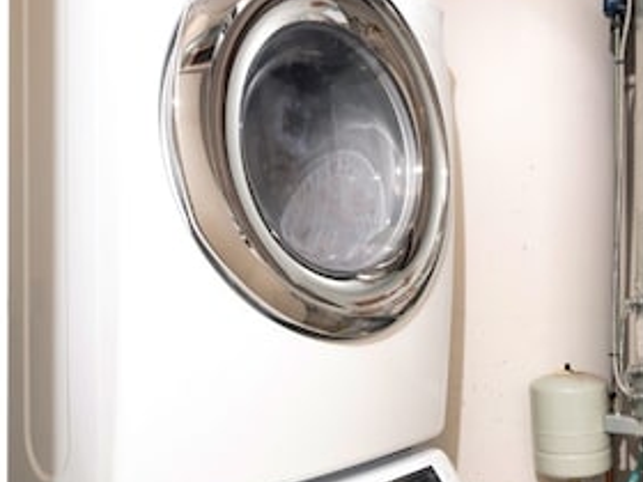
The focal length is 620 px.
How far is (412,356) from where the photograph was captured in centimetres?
102

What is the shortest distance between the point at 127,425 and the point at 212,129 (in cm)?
36

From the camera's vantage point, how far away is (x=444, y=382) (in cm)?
111

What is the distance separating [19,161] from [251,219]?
13.2 inches

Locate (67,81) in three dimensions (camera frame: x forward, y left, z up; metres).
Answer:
(0.86, 0.29, 0.19)

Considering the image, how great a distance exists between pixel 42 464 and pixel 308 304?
15.3 inches

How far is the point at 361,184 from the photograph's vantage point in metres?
1.08

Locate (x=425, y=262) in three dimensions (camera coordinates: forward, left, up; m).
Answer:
(1.00, -0.17, -0.04)

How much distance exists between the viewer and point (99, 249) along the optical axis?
796 mm

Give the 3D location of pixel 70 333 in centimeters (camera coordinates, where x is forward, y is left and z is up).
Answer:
(84, 29, -11)

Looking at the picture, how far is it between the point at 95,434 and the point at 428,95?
2.30 feet

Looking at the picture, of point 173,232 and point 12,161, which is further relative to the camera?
point 12,161

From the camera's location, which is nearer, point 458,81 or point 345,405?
point 345,405

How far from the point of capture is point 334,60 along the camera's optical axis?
1037mm

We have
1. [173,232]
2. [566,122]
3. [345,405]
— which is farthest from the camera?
[566,122]

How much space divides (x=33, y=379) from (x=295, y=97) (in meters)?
0.54

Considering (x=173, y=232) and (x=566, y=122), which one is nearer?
(x=173, y=232)

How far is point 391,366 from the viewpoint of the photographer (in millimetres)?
990

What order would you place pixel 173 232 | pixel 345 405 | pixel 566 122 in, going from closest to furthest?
pixel 173 232 → pixel 345 405 → pixel 566 122

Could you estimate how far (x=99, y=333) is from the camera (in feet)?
2.59

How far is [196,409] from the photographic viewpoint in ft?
2.61

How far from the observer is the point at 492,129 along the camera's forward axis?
1.41 meters

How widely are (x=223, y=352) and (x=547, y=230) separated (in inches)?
33.0
